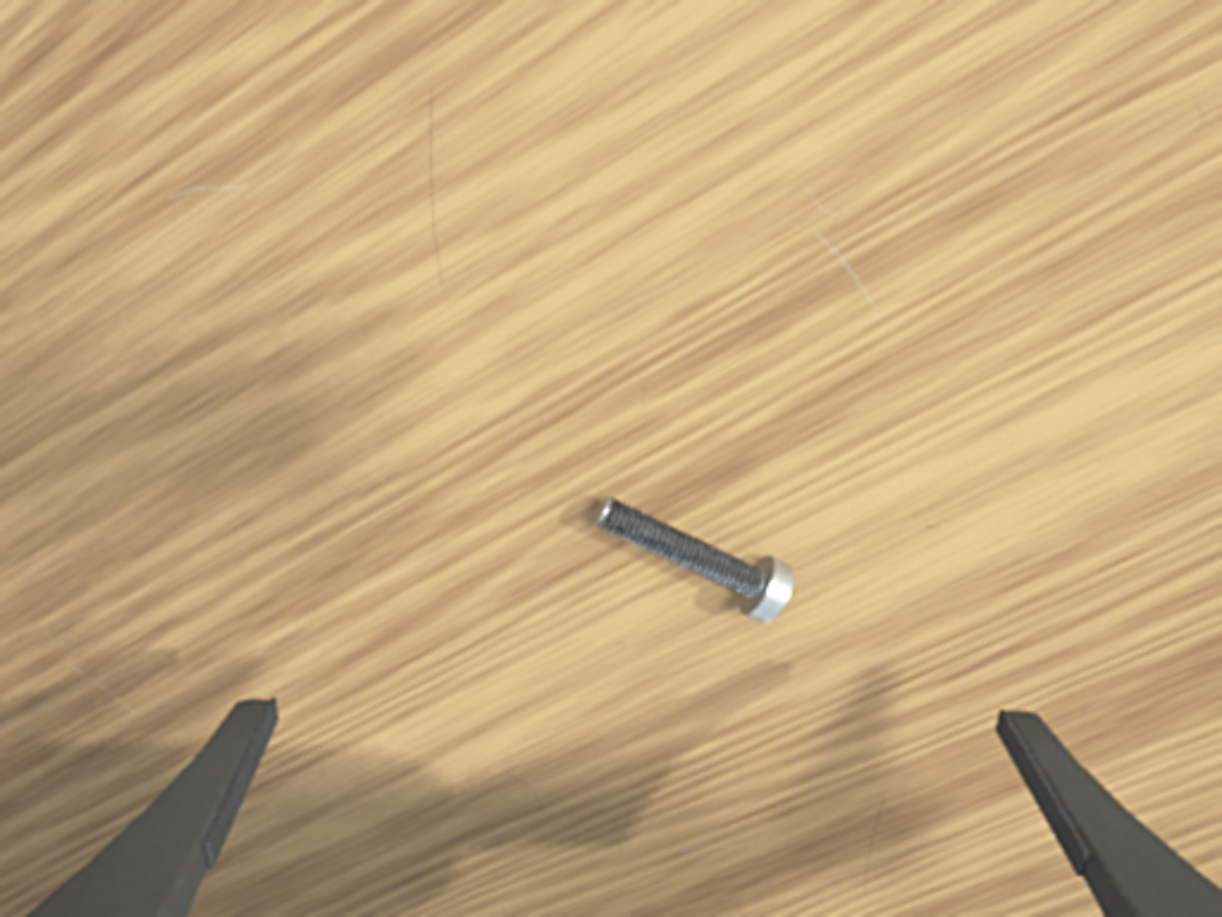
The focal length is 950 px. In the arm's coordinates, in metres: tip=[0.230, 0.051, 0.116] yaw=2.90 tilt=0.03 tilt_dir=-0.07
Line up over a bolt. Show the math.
Bolt: at (705, 559)
Going straight down, the gripper lands at: (637, 583)
Gap right in the image ≈ 0.011 m
Gap up in the image ≈ 0.010 m
Image right, in the arm's axes = (cos(yaw), sin(yaw)) = (cos(2.90), sin(2.90)) = (-0.971, 0.239)
Image up, in the arm's axes = (-sin(yaw), cos(yaw)) = (-0.239, -0.971)
Move = gap right × image right + gap up × image up = 0.011 × (-0.971, 0.239) + 0.010 × (-0.239, -0.971) = (-0.013, -0.007) m
New position = tip + move = (0.230, 0.051) + (-0.013, -0.007) = (0.217, 0.044) m
Length of the move = √((-0.013)² + (-0.007)²) = 0.015 m
Lined up before the move (within 0.02 m)? 0.015 < 0.02, so yes
